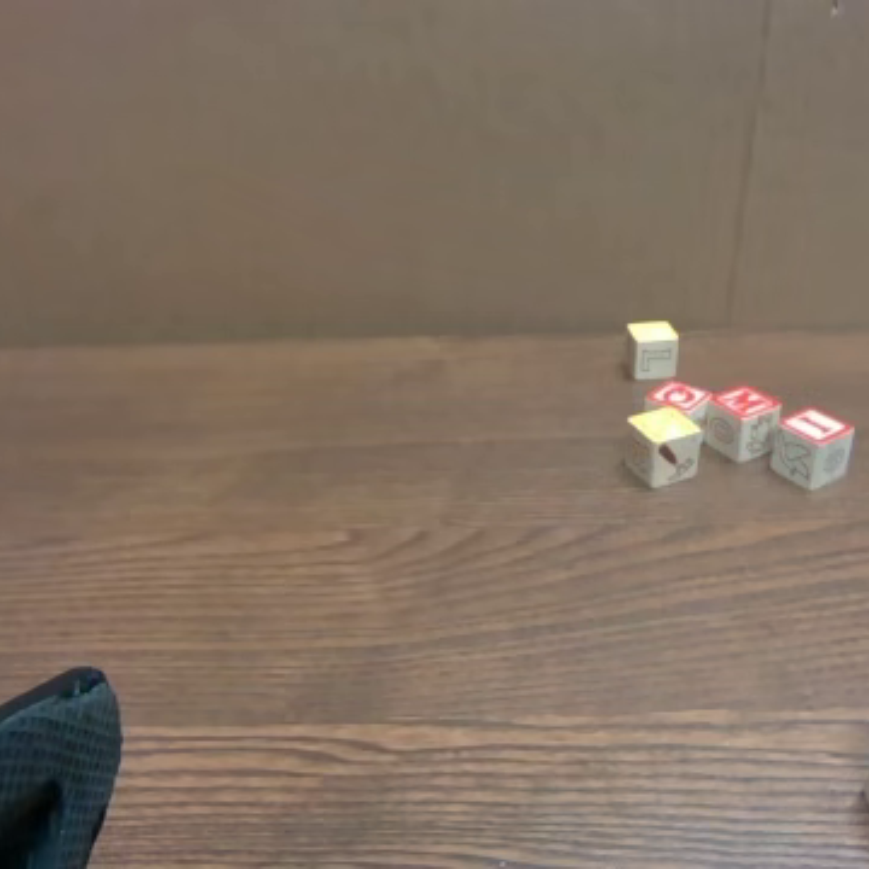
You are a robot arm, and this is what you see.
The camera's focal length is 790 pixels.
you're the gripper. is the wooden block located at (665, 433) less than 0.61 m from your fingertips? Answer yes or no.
yes
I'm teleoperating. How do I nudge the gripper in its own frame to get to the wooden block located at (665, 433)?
right: 0.078 m, then down: 0.112 m, then forward: 0.309 m
